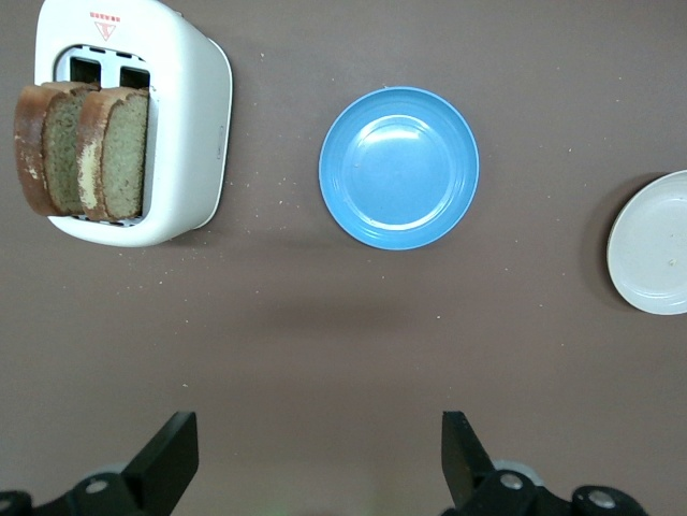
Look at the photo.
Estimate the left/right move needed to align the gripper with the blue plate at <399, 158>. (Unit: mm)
Roughly 76 millimetres right for the blue plate at <399, 158>.
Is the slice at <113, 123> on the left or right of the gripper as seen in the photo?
Left, as far as I can tell.
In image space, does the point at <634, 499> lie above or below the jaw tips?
The point at <634, 499> appears below the jaw tips in the image.
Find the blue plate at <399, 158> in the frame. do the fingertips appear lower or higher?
In the frame, the fingertips appear lower than the blue plate at <399, 158>.
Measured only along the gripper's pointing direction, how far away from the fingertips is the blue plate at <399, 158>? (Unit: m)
Approx. 0.378 metres.
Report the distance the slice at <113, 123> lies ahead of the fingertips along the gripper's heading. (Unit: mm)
Roughly 159 millimetres ahead of the tips.
